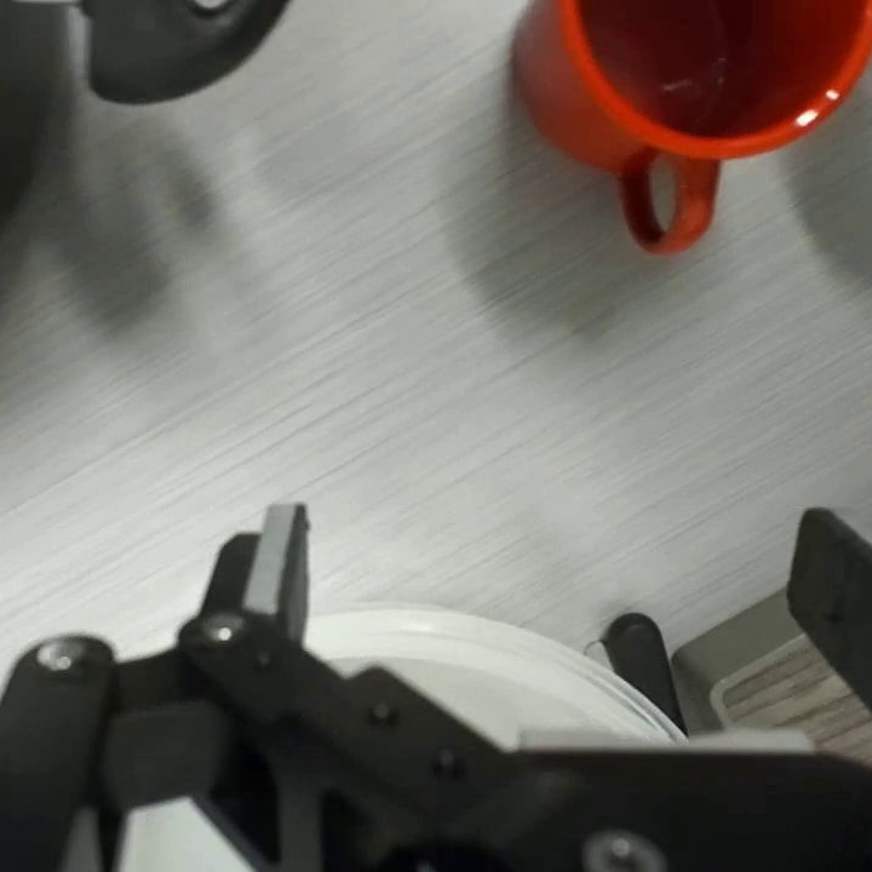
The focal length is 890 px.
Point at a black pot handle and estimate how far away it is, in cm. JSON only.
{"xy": [166, 44], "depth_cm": 21.1}
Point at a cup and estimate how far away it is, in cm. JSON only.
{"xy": [694, 82], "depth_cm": 31.8}
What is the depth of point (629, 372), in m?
0.34
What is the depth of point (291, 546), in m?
0.14
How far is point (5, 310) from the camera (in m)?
0.32
